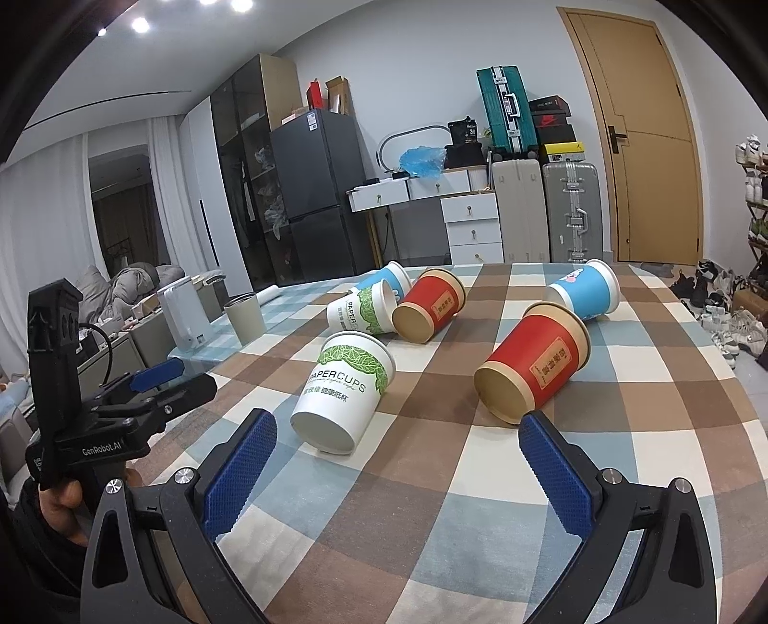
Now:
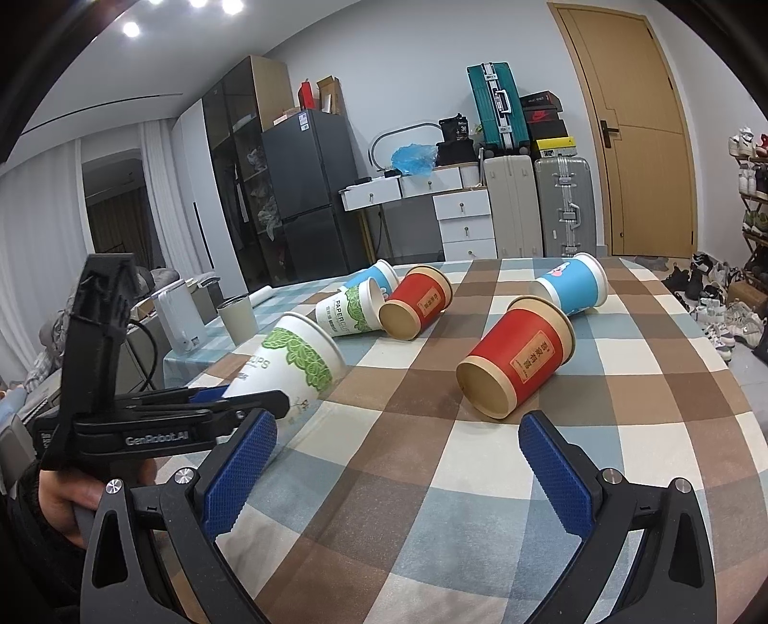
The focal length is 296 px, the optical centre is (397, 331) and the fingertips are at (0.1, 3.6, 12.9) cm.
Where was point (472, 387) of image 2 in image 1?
[490, 392]
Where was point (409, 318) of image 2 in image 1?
[423, 321]
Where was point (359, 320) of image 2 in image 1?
[371, 322]
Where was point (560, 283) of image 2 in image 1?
[574, 290]
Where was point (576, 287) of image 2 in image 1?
[589, 293]
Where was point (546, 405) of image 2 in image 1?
[561, 411]
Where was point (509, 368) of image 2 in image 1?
[528, 374]
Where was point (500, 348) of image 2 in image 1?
[519, 353]
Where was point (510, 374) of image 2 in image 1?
[529, 380]
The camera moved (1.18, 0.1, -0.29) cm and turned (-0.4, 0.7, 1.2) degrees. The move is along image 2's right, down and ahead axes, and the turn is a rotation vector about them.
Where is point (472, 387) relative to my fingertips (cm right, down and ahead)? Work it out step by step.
Match in image 1: (490, 392)
Lens distortion: too large to triangulate
Estimated depth ≈ 21.3 cm
Right of the camera ≈ 5.6 cm
Down from the camera ≈ 4.1 cm
From the fingertips = (right, down, depth) − fingertips = (5.6, 4.1, 21.3) − (0.1, 3.6, 12.9) = (5.5, 0.5, 8.4) cm
Between the fingers? no
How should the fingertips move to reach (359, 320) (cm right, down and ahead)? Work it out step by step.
Match in image 1: (371, 322)
Lens distortion: small
With the camera's turn undone = (371, 322) rotated by (0.4, -0.7, -1.2) degrees = (367, 321)
Shift in x = 367 − 359 = 8 px, too small to triangulate
Estimated depth ≈ 37.3 cm
Right of the camera = (x − centre x) × depth / focal length = (359 − 397) × 37.3 / 296 = -4.8 cm
Down from the camera = (y − centre y) × depth / focal length = (320 − 331) × 37.3 / 296 = -1.4 cm
From the fingertips = (right, down, depth) − fingertips = (-4.8, -1.4, 37.3) − (0.1, 3.6, 12.9) = (-4.9, -5.0, 24.4) cm
Between the fingers? no
